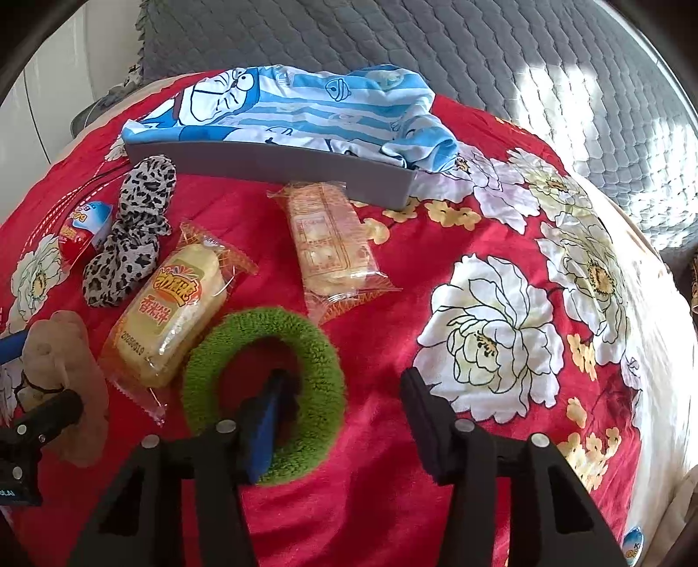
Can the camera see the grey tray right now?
Yes.
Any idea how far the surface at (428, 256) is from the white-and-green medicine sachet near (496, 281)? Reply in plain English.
No white-and-green medicine sachet in view, so I can't say.
